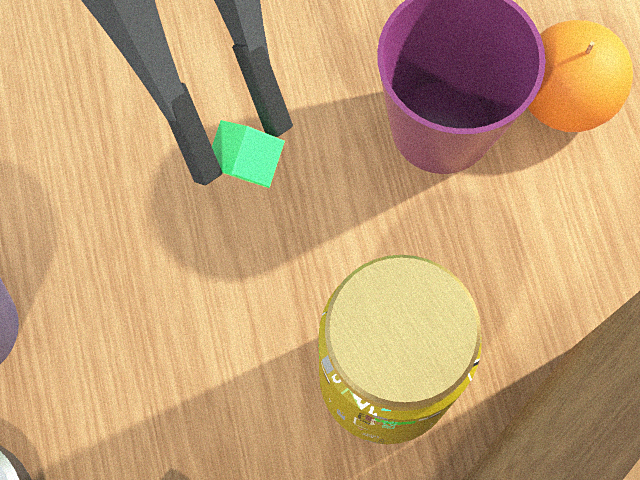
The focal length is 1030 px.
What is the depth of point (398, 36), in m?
0.554
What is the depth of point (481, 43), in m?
0.577
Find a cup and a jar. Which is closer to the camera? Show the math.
Cup: pixel (457, 77), depth ≈ 61.3 cm
Jar: pixel (397, 348), depth ≈ 44.5 cm
Comparison: 44.5 < 61.3
Closer: jar
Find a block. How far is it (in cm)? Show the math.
Position in the image: (247, 153)
Edges: (213, 142), (276, 163)
Apparent size = √((276 − 213)² + (163 − 142)²) = 66 px
Real size ≈ 2.6 cm
Depth = focal length × real size / apparent size = 1030 × 2.6 / 66 = 40.6 cm
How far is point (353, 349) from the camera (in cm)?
44.5
